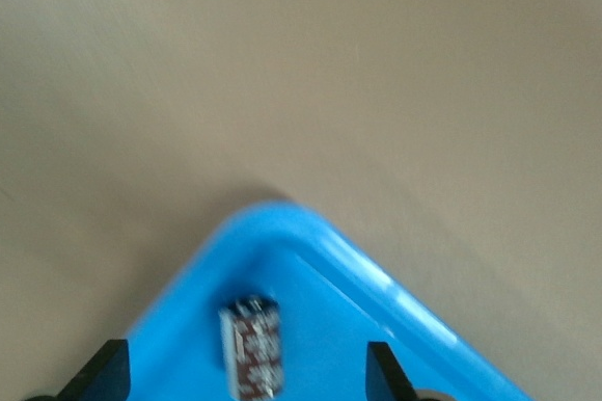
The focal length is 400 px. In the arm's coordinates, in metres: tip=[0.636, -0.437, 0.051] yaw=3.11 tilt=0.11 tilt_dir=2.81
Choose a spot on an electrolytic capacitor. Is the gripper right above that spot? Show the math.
Electrolytic capacitor: at (252, 349)
Where the gripper would land: (245, 336)
Offset right in the image ~ 0.003 m
Offset up in the image ~ -0.006 m
Image right, in the arm's axes = (cos(yaw), sin(yaw)) = (cos(3.11), sin(3.11)) = (-1.000, 0.032)
Image up, in the arm's axes = (-sin(yaw), cos(yaw)) = (-0.032, -1.000)
Move = offset right * image right + offset up * image up = 0.003 * (-1.000, 0.032) + (-0.006) * (-0.032, -1.000) = (-0.003, 0.006) m
Goal = tip + move = (0.636, -0.437) + (-0.003, 0.006) = (0.633, -0.431) m
Length of the move = sqrt((-0.003)**2 + 0.006**2) = 0.007 m
Lined up (within 0.02 m)? 0.007 < 0.02, so yes
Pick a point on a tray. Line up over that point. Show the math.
Tray: at (354, 268)
Where the gripper would land: (245, 336)
Offset right in the image ~ 0.051 m
Offset up in the image ~ 0.032 m
Image right, in the arm's axes = (cos(yaw), sin(yaw)) = (cos(3.11), sin(3.11)) = (-1.000, 0.032)
Image up, in the arm's axes = (-sin(yaw), cos(yaw)) = (-0.032, -1.000)
Move = offset right * image right + offset up * image up = 0.051 * (-1.000, 0.032) + 0.032 * (-0.032, -1.000) = (-0.052, -0.030) m
Goal = tip + move = (0.636, -0.437) + (-0.052, -0.030) = (0.584, -0.467) m
Length of the move = sqrt((-0.052)**2 + (-0.030)**2) = 0.060 m
Lined up to begin with (within 0.02 m)? 0.060 >= 0.02, so no
